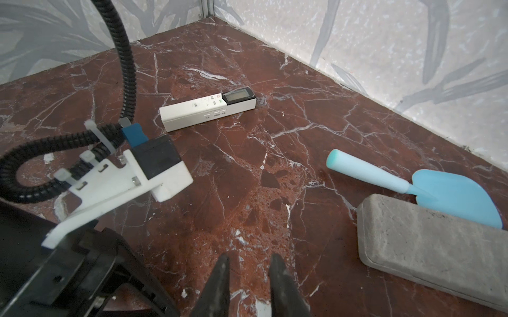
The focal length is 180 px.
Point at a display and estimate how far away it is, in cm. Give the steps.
Pixel: (239, 96)
Opposite edges: (226, 98), (247, 92)
Span in the image = sqrt((247 - 226)**2 + (98 - 92)**2) = 22 px
Physical span ~ 3.7 cm
Distance = focal length * physical span / span in the image = 180 * 3.7 / 22 = 30.3 cm
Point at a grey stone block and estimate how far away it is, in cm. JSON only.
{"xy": [429, 244], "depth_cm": 17.2}
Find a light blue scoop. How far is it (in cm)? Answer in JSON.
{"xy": [453, 197], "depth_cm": 22.2}
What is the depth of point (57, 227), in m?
0.10
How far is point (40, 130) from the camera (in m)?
0.27
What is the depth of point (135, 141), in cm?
14.1
